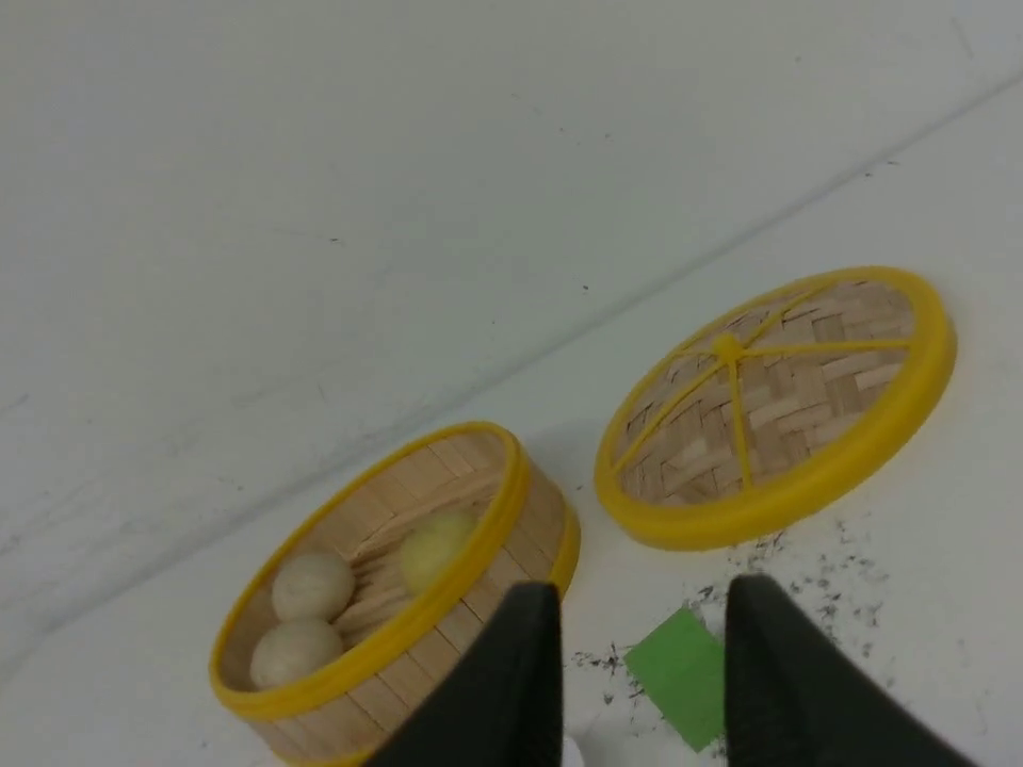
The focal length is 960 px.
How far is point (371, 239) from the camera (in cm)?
78.5
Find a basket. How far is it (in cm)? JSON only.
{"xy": [326, 717], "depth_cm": 49.0}
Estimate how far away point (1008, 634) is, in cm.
34.7
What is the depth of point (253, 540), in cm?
89.5
